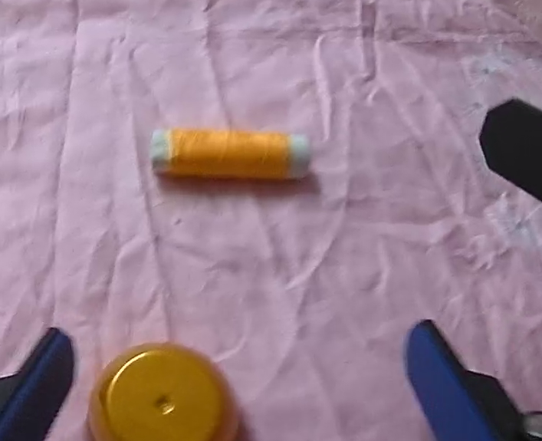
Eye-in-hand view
Q1. Along the viewing direction, how far away is point <148, 107>? No need to be exact.
A1. 18 centimeters

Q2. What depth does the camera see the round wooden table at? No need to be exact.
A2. This photo doesn't show any round wooden table.

